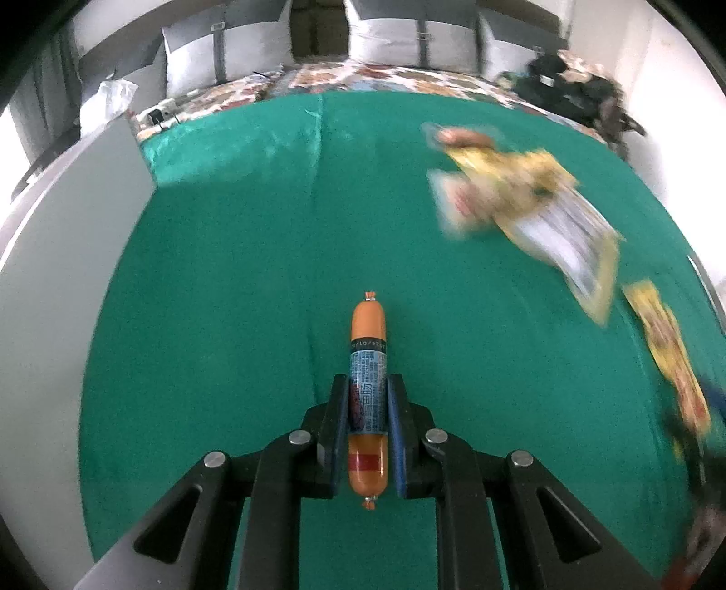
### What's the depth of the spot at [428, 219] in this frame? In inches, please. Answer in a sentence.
The depth of the spot at [428, 219] is 7.5 inches.

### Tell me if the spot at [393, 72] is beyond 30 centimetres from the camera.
yes

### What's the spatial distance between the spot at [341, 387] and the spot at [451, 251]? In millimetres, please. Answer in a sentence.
The straight-line distance between the spot at [341, 387] and the spot at [451, 251] is 119 millimetres.

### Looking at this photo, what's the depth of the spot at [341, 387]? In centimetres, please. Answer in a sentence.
The spot at [341, 387] sits 10.6 centimetres from the camera.

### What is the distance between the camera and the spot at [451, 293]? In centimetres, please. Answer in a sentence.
In this image, the depth of the spot at [451, 293] is roughly 16.0 centimetres.

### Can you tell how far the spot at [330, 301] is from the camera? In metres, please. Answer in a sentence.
Along the camera's viewing axis, the spot at [330, 301] is 0.154 metres out.

